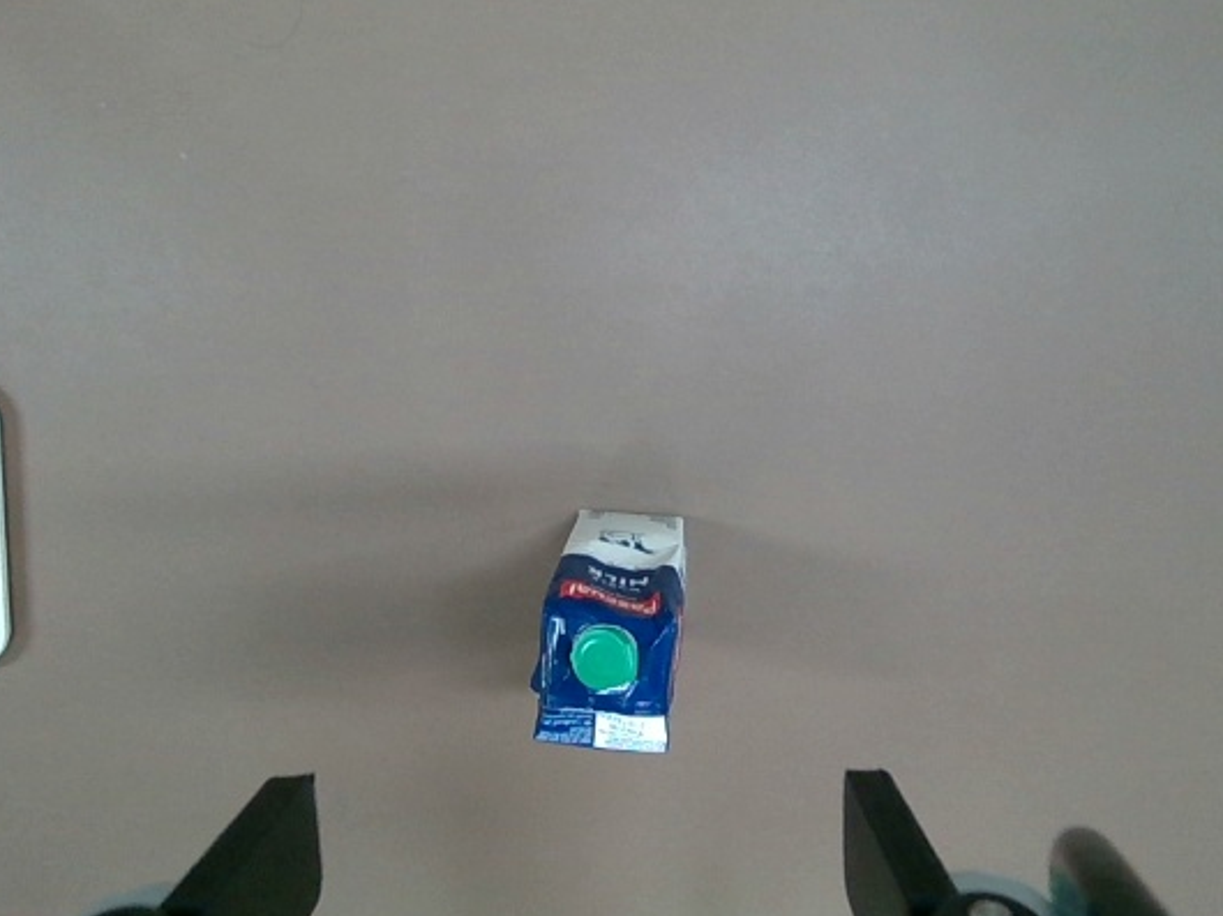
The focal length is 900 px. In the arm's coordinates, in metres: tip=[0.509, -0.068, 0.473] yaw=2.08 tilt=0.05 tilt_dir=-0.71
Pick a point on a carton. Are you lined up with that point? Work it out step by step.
Carton: at (610, 635)
Spot straight below the gripper: (649, 458)
Error right in the picture ≈ -0.015 m
Error up in the picture ≈ -0.064 m
Picture right, in the arm's axes = (cos(yaw), sin(yaw)) = (cos(2.08), sin(2.08)) = (-0.487, 0.873)
Picture up, in the arm's axes = (-sin(yaw), cos(yaw)) = (-0.873, -0.487)
Move = error right × picture right + error up × picture up = -0.015 × (-0.487, 0.873) + (-0.064) × (-0.873, -0.487) = (0.063, 0.018) m
New position = tip + move = (0.509, -0.068) + (0.063, 0.018) = (0.572, -0.050) m
Distance to move = √(0.063² + 0.018²) = 0.066 m
Lined up (within 0.02 m)? 0.066 ≥ 0.02, so no
